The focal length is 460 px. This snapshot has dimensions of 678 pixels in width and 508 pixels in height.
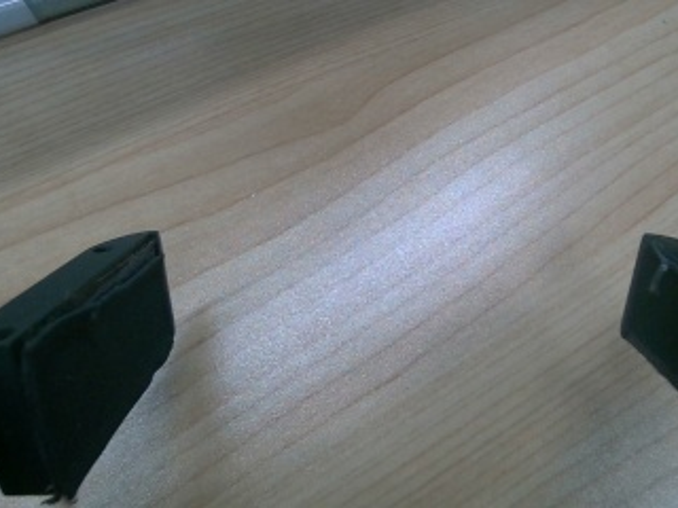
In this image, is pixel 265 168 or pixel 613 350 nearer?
pixel 613 350

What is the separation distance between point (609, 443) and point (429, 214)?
0.068 m

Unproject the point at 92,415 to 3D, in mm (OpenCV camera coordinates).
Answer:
(-36, 24, 70)

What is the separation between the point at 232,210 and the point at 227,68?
50 mm

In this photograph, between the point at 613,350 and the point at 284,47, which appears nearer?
the point at 613,350

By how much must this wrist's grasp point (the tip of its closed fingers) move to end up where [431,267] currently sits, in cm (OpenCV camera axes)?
(0.6, -0.3, 0.4)

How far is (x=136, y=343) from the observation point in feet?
0.261

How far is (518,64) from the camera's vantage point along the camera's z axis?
14.5cm

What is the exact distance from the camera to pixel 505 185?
126 millimetres

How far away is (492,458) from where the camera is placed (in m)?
0.098

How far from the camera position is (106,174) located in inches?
4.98

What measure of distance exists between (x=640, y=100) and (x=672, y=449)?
0.343 ft

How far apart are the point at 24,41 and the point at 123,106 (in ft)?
0.141

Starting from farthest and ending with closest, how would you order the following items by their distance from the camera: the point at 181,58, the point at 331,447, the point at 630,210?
the point at 181,58 > the point at 630,210 > the point at 331,447

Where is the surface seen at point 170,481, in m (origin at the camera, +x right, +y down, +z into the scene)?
(-0.034, 0.047, 0.096)

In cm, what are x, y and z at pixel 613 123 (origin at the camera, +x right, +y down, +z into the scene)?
(8.5, -4.0, 13.6)

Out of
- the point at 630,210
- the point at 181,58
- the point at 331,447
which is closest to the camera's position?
the point at 331,447

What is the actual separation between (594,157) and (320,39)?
0.304 feet

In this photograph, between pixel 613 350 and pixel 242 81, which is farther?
pixel 242 81

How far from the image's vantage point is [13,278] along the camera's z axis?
11.4cm

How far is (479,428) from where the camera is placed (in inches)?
3.94

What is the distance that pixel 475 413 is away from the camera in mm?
101

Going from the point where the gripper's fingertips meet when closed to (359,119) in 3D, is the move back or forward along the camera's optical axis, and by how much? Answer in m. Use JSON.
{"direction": "forward", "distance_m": 0.024}

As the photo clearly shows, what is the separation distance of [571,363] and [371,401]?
49mm

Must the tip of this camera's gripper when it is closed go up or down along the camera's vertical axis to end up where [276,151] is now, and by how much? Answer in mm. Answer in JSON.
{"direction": "up", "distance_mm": 35}

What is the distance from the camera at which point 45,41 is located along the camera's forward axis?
14.7 centimetres

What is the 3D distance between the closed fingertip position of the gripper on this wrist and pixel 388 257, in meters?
0.009
